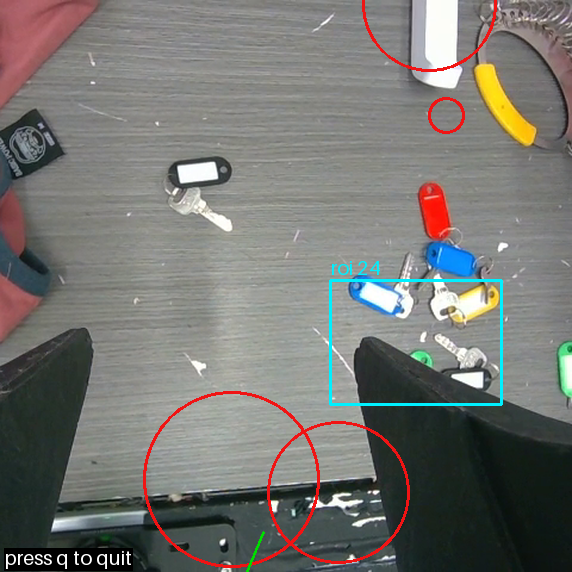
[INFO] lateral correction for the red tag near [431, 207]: 17 cm right.
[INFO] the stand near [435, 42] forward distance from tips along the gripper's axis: 30 cm.
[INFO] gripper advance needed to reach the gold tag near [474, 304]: 16 cm.
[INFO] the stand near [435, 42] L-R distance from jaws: 16 cm right.
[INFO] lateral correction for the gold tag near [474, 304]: Right.
